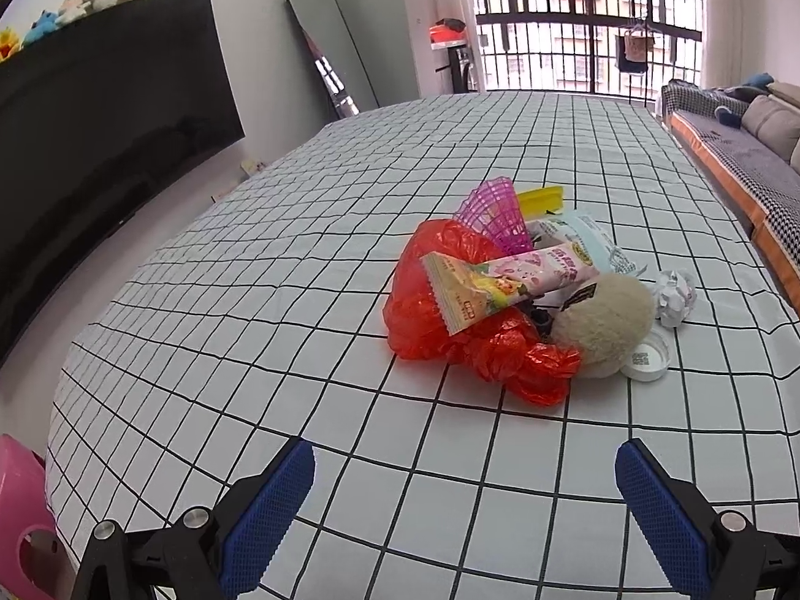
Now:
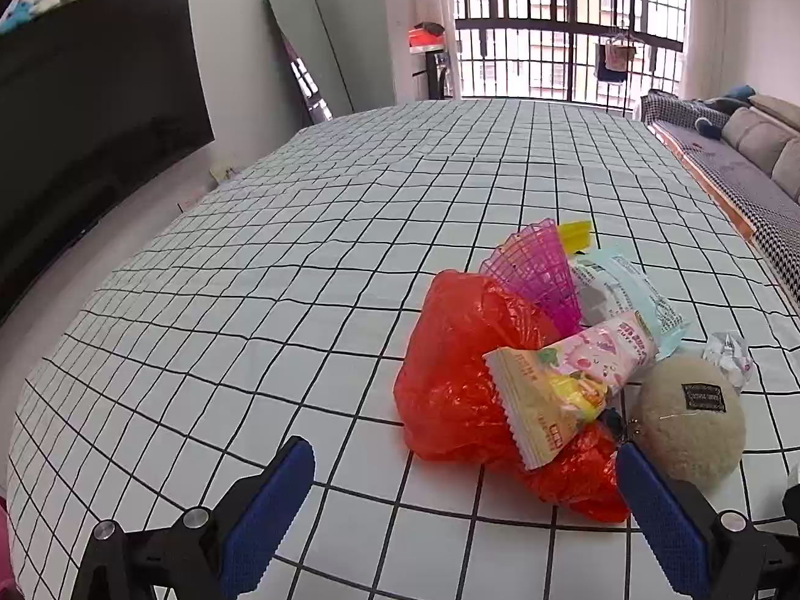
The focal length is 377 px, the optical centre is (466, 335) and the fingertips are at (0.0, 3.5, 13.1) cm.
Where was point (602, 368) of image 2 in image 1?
[523, 273]
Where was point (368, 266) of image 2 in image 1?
[378, 231]
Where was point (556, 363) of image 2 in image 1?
[486, 271]
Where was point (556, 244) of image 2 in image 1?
[509, 197]
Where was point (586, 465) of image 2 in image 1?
[510, 341]
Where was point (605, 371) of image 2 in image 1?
[525, 275]
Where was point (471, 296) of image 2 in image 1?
[435, 230]
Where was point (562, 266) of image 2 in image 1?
[513, 212]
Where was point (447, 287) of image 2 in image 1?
[422, 228]
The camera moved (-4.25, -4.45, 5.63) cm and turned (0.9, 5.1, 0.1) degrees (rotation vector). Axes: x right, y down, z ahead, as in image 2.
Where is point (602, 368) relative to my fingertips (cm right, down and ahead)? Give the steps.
In image 1: (523, 273)
Lens distortion: small
Corrected for the turn = (523, 273) rotated by (-0.9, -5.1, -0.1) degrees = (489, 280)
Parallax in x = 489 − 602 = -113 px
Pixels from centre = 489 − 466 = 23 px
Depth = (focal length × move right − pixels from centre × move ahead) ÷ parallax = (377 × (-4.25) − 23 × 5.63) ÷ (-113) = (-1602.25 − 129.49) ÷ (-113) = -1731.74 ÷ (-113) = 15.3 cm
Right of the camera ≈ 5.8 cm
Down from the camera ≈ 1.4 cm
From the fingertips = (right, down, depth) − fingertips = (5.8, 1.4, 15.3) − (0.0, 3.5, 13.1) = (5.8, -2.1, 2.2) cm
Between the fingers? no
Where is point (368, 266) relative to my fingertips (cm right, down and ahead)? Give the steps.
In image 1: (378, 231)
Lens distortion: too large to triangulate
Depth ≈ 32.4 cm
Right of the camera ≈ -8.7 cm
Down from the camera ≈ -6.1 cm
From the fingertips = (right, down, depth) − fingertips = (-8.7, -6.1, 32.4) − (0.0, 3.5, 13.1) = (-8.7, -9.6, 19.3) cm
Between the fingers? no
